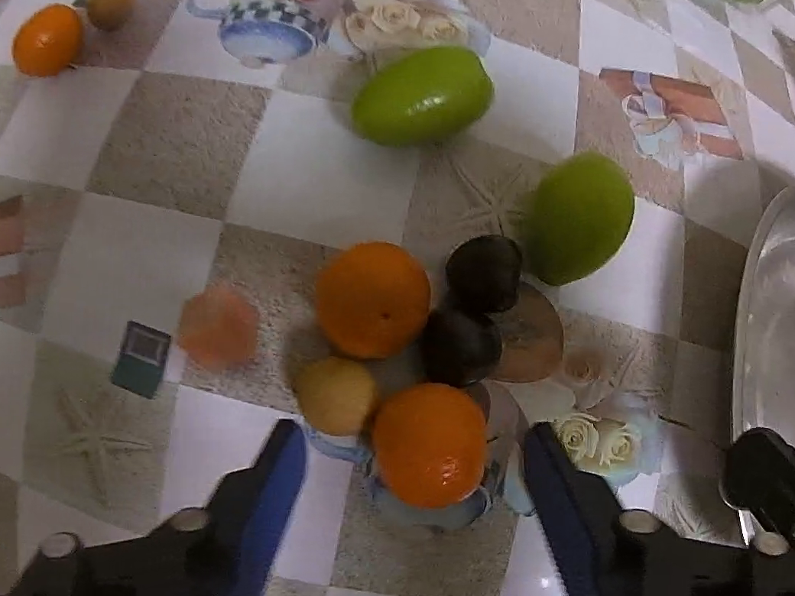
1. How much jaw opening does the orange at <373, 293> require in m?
0.036
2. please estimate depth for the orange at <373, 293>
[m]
0.141
